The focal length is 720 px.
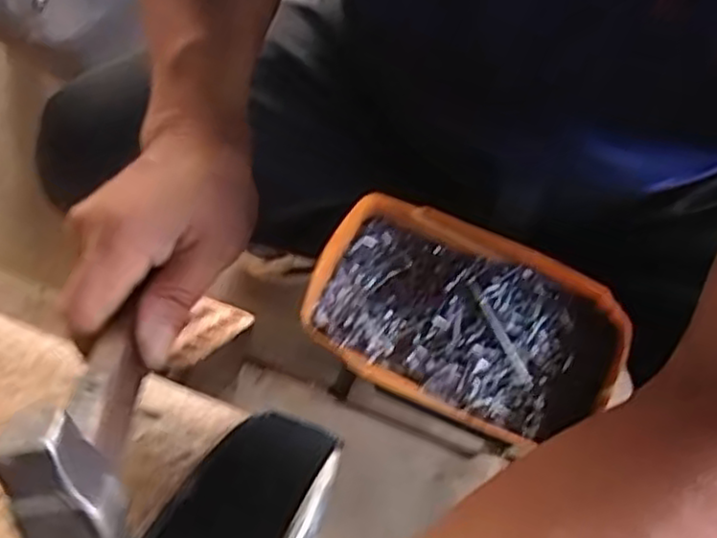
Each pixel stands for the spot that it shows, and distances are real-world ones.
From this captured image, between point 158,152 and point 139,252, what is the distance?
0.203ft

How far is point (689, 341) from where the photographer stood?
0.30 meters

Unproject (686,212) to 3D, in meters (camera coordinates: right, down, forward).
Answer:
(0.228, -0.039, 0.496)

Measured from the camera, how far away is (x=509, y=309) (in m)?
0.51

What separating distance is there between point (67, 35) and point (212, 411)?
530 millimetres

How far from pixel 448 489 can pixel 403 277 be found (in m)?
0.45

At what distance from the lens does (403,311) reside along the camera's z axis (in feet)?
1.71

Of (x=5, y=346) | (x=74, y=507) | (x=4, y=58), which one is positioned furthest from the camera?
(x=4, y=58)

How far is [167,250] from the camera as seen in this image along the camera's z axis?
13.06 inches

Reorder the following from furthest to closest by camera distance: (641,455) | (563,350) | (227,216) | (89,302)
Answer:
(563,350)
(227,216)
(89,302)
(641,455)

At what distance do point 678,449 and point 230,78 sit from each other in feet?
0.92

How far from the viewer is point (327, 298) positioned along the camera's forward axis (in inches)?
20.38

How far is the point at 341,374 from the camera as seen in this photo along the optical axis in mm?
905

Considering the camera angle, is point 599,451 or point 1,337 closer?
point 599,451

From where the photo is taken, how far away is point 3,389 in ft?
1.30

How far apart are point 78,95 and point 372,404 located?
0.51 metres

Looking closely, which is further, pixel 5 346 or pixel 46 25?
pixel 46 25

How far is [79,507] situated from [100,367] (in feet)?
0.24

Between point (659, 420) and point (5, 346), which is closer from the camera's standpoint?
point (659, 420)

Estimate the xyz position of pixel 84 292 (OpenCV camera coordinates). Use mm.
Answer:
(-118, 10, 311)

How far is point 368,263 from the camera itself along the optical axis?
0.54 m

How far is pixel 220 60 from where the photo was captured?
385 millimetres

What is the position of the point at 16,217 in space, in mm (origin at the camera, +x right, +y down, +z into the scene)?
(-467, -71, 983)
